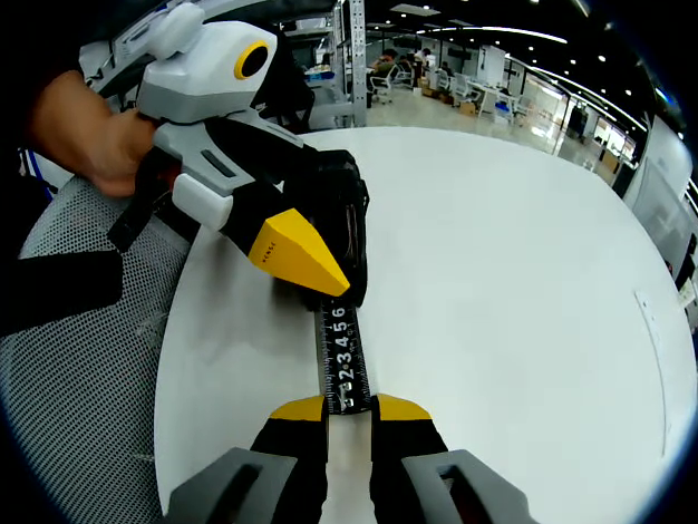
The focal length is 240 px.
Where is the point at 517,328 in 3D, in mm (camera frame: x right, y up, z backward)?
(129, -48, -141)

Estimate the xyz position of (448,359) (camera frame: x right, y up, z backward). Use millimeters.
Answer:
(65, -62, -133)

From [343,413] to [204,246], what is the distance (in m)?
0.207

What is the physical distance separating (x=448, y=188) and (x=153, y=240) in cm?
33.5

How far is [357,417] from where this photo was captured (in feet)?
0.375

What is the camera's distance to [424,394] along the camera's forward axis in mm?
121

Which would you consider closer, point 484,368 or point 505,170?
point 484,368

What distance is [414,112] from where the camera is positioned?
2938 millimetres

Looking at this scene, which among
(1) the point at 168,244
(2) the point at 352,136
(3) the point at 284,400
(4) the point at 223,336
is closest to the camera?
(3) the point at 284,400

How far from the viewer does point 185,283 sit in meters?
0.182

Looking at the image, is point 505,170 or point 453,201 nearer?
point 453,201

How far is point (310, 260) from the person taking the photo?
10.8cm

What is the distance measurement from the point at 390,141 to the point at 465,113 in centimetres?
403.8

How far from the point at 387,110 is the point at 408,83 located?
1879mm

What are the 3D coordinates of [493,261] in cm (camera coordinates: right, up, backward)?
(12.8, 0.3, -18.2)

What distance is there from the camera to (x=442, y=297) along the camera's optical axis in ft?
0.536

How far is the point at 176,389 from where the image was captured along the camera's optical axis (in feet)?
0.393

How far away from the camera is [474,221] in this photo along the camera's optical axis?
215mm

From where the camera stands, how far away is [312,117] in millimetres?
951

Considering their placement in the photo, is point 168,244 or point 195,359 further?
point 168,244

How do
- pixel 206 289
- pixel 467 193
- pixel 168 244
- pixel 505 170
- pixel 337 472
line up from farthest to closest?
pixel 505 170
pixel 467 193
pixel 168 244
pixel 206 289
pixel 337 472

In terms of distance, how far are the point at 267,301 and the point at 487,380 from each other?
0.547ft

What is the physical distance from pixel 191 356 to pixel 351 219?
152mm
